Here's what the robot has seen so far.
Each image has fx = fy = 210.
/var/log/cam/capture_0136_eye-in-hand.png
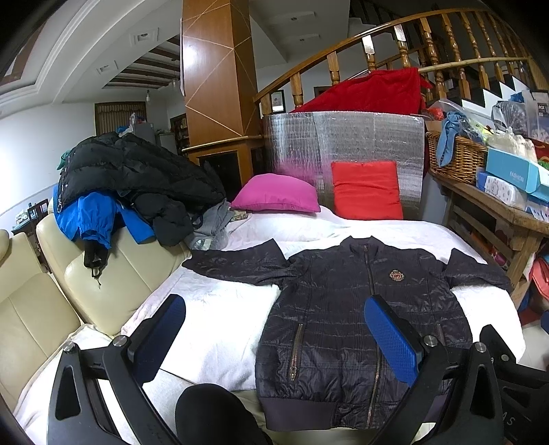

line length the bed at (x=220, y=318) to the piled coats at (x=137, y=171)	532mm.
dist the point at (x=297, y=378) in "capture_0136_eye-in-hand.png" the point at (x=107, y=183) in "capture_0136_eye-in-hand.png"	730mm.
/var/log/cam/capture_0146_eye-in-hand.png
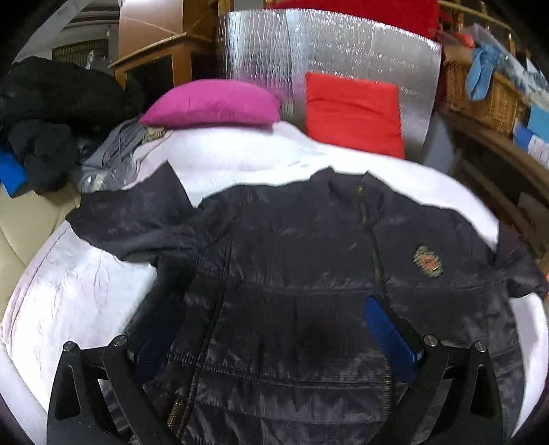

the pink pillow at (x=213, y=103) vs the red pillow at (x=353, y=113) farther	The red pillow.
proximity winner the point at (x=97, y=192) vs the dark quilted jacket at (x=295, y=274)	The dark quilted jacket at (x=295, y=274).
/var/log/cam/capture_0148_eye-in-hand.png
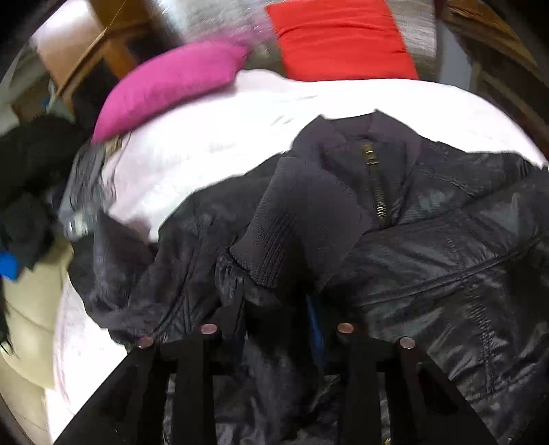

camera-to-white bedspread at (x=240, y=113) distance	332mm.
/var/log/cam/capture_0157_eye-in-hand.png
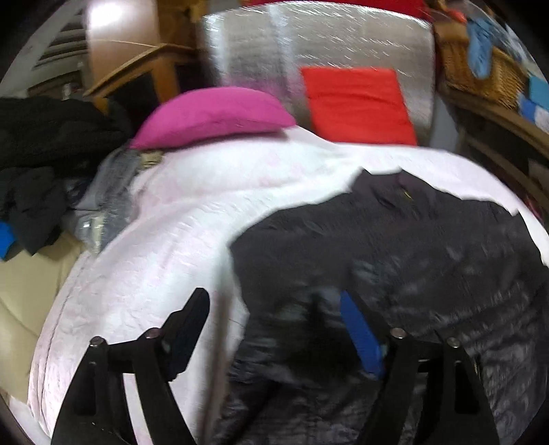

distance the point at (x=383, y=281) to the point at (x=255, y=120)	377mm.
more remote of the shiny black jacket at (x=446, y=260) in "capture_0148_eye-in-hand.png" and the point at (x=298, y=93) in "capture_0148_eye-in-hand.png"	The point at (x=298, y=93) in "capture_0148_eye-in-hand.png".
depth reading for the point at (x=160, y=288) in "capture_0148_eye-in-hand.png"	188mm.
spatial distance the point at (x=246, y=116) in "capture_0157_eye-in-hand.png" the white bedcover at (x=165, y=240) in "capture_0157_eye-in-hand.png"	290mm.
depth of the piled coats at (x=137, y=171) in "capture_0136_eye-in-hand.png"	564mm.
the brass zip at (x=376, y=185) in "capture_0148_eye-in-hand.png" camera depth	192mm.
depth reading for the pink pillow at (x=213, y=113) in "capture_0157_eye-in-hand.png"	381mm.
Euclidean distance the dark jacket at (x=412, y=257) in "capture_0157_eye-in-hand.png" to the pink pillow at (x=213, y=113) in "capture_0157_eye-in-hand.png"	439mm.
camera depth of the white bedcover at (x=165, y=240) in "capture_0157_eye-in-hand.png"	328mm.
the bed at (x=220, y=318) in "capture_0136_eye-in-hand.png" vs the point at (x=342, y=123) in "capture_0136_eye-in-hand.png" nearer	The bed at (x=220, y=318) in "capture_0136_eye-in-hand.png".
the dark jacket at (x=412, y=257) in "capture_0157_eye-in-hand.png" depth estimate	177mm.
